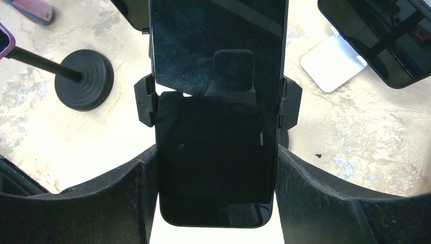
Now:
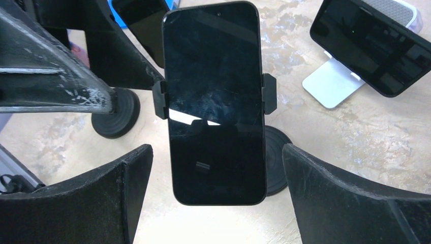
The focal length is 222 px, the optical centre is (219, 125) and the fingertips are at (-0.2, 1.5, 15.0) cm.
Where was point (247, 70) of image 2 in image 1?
[264, 72]
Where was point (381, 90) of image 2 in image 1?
[387, 80]
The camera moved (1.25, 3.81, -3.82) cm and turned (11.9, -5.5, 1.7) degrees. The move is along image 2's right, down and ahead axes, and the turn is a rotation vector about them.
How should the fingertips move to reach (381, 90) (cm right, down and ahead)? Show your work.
Match in image 1: (387, 80)
Lens distortion: small
With the camera's turn undone = (387, 80) rotated by (-11.9, 5.5, -1.7) degrees = (418, 119)
Shift in x = 418 − 381 = 37 px
Pixels from centre = 418 − 219 = 199 px
Depth = (focal length × move right − pixels from centre × move ahead) / shift = (222 × 1.25 − 199 × (-3.82)) / 37 = (277.5 − (-760.18)) / 37 = 1037.68 / 37 = 28.0 cm
Right of the camera ≈ 20.7 cm
Down from the camera ≈ -4.5 cm
From the fingertips = (right, down, depth) − fingertips = (20.7, -4.5, 28.0) − (-0.2, 1.5, 15.0) = (20.9, -6.0, 13.0) cm
Between the fingers? no
